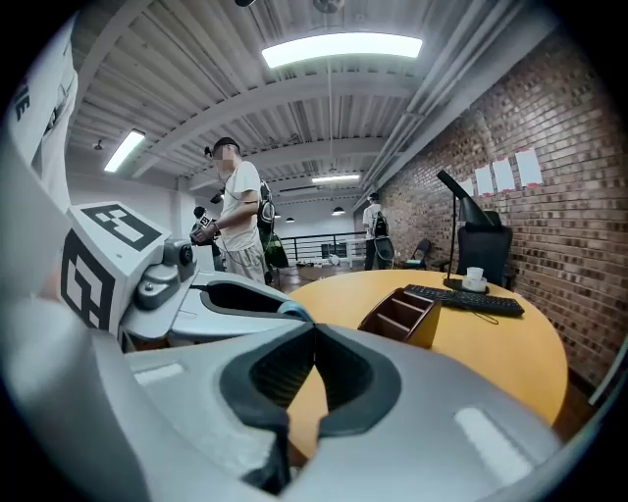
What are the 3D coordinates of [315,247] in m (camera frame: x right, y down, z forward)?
(-0.008, -0.088, 4.756)

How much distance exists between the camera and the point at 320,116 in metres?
2.001

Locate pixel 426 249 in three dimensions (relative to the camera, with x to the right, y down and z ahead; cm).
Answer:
(187.5, -1.3, 217.7)

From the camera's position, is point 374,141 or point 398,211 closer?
point 374,141

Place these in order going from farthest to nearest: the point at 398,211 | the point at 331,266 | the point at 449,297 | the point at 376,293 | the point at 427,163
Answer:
1. the point at 331,266
2. the point at 398,211
3. the point at 427,163
4. the point at 376,293
5. the point at 449,297

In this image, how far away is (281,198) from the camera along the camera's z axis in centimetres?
475.1

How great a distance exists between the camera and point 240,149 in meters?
2.663

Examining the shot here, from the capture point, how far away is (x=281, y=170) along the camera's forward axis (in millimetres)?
3884

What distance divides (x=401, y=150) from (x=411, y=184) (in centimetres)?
79.2

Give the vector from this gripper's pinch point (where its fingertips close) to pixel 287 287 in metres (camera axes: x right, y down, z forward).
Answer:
(-0.590, 0.728, 2.894)

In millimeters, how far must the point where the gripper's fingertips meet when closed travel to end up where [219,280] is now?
92

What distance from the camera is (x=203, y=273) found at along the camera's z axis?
0.428ft

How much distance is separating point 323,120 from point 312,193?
8.456 feet

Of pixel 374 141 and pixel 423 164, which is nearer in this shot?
pixel 423 164

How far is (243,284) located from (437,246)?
2.791 metres

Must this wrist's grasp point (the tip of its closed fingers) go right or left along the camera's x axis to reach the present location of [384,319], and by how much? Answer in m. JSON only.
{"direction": "right", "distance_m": 0.146}

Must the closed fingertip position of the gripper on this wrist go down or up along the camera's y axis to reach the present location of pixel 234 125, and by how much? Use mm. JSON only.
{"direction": "up", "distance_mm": 2194}

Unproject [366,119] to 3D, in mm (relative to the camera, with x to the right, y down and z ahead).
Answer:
(909, -2355, 2065)

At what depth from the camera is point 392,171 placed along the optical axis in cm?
329.0

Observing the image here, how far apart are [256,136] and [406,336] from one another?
343.8 centimetres

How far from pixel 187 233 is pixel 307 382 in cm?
471.3

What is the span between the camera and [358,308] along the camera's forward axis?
0.495m

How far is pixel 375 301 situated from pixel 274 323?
515 mm

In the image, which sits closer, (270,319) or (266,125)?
(270,319)

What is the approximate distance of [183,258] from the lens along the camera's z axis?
0.325ft

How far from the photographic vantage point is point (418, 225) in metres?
2.543

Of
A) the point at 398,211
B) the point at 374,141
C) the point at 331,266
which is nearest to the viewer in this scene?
the point at 374,141
